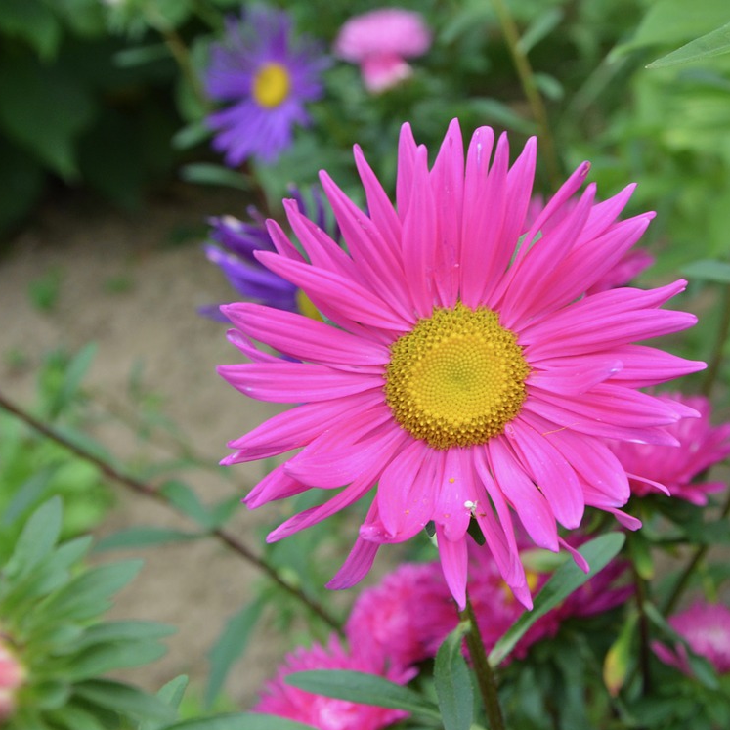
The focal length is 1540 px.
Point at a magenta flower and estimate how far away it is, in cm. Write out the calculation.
Position in the image: (455, 358)
Edges: (227, 462), (685, 282)
Span in pixels = √((685 − 227)² + (462 − 282)²) = 492 px
Physical span ≈ 8.2 cm
Distance = focal length × physical span ÷ span in pixels = 1540 × 8.2 ÷ 492 = 25.7 cm
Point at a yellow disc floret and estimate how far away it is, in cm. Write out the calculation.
Position in the image: (455, 377)
Edges: (401, 425), (512, 331)
Span in pixels = √((512 − 401)² + (425 − 331)²) = 145 px
Physical span ≈ 2.5 cm
Distance = focal length × physical span ÷ span in pixels = 1540 × 2.5 ÷ 145 = 26.6 cm
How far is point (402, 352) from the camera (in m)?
0.269
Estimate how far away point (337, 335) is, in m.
0.260
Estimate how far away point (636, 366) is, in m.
0.248
